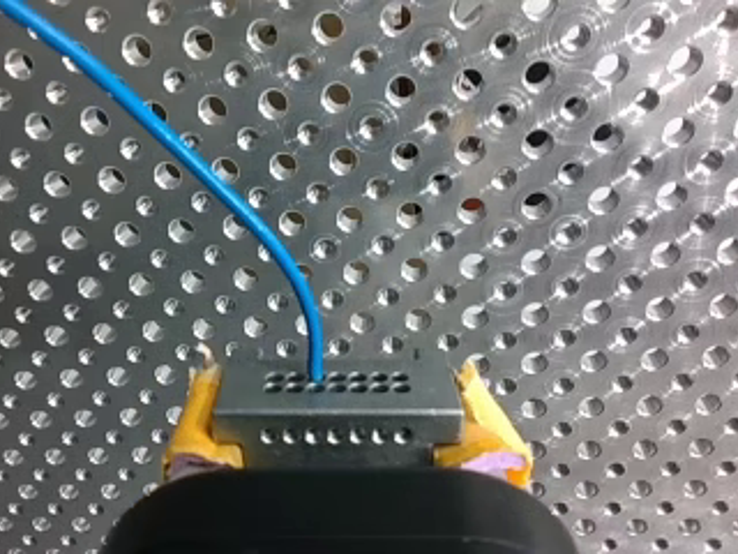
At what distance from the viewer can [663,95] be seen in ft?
0.69

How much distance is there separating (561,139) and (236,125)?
101 mm

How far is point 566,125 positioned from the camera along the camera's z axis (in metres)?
0.22

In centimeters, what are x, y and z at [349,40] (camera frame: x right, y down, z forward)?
(-0.6, -7.0, 20.9)

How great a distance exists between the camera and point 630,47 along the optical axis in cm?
20.5

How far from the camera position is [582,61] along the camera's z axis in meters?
0.21

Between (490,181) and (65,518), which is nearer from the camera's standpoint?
(490,181)

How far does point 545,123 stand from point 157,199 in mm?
129

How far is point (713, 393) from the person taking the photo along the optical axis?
0.835 ft

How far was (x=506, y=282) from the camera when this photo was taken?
0.24 metres

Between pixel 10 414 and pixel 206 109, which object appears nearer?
pixel 206 109

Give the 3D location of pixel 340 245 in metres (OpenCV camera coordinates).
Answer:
(-0.010, -0.011, 0.239)

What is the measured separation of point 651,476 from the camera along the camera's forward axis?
0.27 meters

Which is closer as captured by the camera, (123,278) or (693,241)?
(693,241)

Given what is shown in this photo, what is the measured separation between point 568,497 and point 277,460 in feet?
0.65

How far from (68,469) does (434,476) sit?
0.26 m

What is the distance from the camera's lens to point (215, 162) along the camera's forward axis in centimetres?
22.9

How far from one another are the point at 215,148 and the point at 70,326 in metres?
0.10

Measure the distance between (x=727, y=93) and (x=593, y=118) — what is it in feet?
0.12

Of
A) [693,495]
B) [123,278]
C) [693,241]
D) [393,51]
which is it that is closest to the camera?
[393,51]

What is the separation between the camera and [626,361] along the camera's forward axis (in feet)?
0.82

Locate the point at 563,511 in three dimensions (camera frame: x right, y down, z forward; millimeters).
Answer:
(79, 95, 287)

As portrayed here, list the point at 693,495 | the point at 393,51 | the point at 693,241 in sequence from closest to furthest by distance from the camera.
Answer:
the point at 393,51 → the point at 693,241 → the point at 693,495
